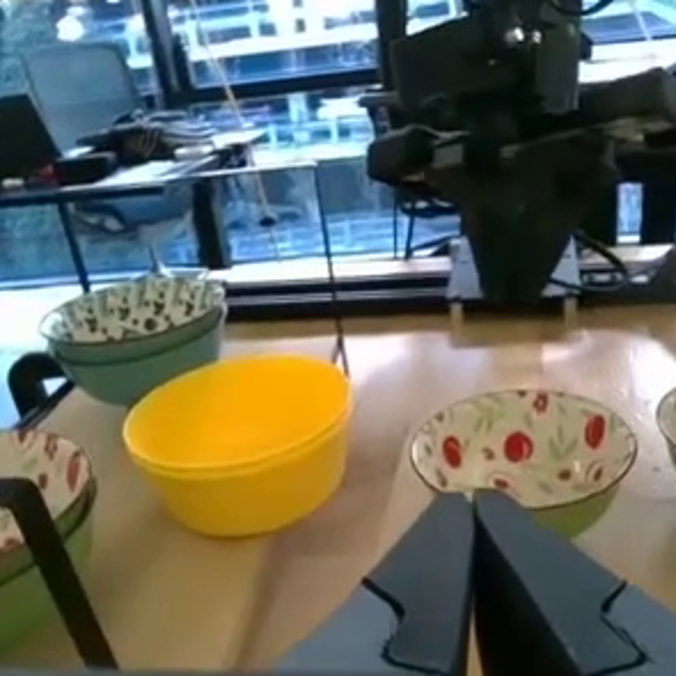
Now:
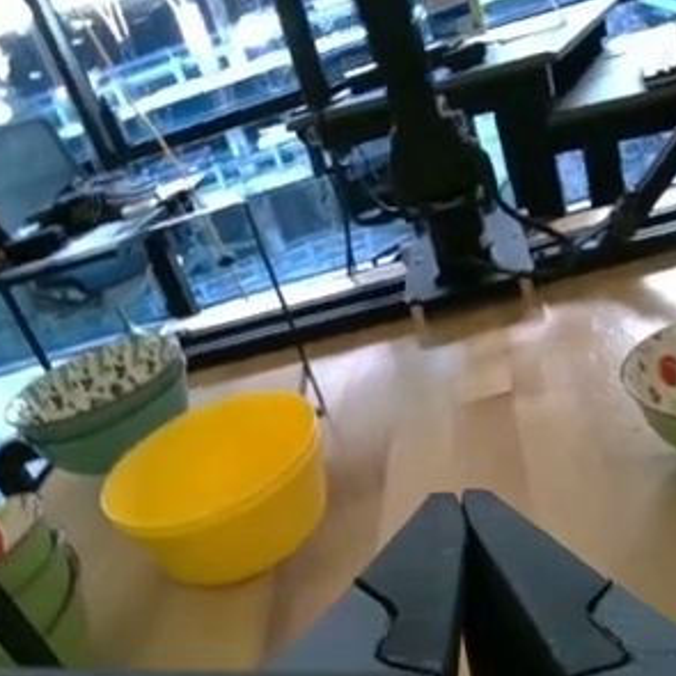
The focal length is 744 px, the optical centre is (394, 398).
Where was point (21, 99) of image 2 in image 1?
[94, 21]
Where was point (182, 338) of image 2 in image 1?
[223, 287]
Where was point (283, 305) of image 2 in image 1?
[329, 276]
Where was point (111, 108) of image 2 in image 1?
[183, 47]
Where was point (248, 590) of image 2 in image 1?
[249, 547]
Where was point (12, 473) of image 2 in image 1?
[29, 385]
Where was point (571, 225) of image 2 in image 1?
[624, 256]
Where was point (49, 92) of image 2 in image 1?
[123, 20]
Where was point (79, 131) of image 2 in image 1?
[146, 64]
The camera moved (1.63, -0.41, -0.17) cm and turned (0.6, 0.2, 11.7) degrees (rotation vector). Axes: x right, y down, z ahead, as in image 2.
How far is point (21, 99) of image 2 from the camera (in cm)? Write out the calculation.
Match in image 1: (94, 21)
Lens distortion: small
With the camera's turn undone = (94, 21) rotated by (-0.6, -0.2, -11.7) degrees = (23, 99)
Shift in x = 23 - 21 = 2 px, too small to triangulate
Depth by eye: about 300.3 cm
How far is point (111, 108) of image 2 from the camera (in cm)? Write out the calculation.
Match in image 1: (183, 47)
Lens distortion: small
With the camera's turn undone = (183, 47) rotated by (-0.6, -0.2, -11.7) degrees = (115, 106)
Shift in x = 115 - 111 = 4 px, too small to triangulate
Depth by eye: about 303.9 cm
